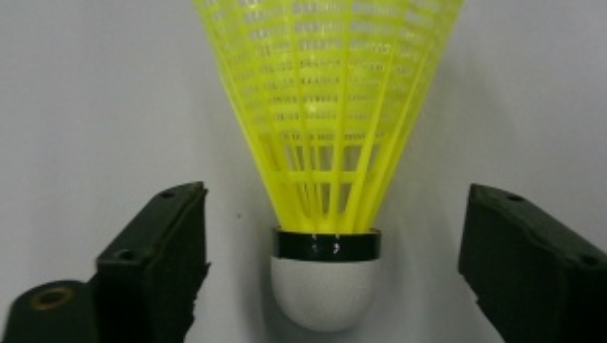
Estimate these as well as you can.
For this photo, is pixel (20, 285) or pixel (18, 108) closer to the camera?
pixel (20, 285)

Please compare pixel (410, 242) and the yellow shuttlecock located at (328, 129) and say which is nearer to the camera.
the yellow shuttlecock located at (328, 129)

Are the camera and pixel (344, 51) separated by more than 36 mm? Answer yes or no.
yes

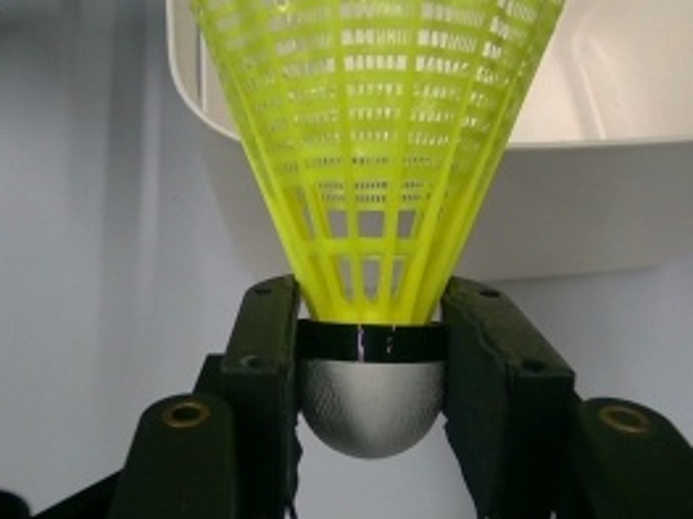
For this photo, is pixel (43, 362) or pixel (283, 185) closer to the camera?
pixel (283, 185)

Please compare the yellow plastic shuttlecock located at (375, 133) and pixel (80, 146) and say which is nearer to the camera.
the yellow plastic shuttlecock located at (375, 133)

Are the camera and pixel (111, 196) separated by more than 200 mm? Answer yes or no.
yes

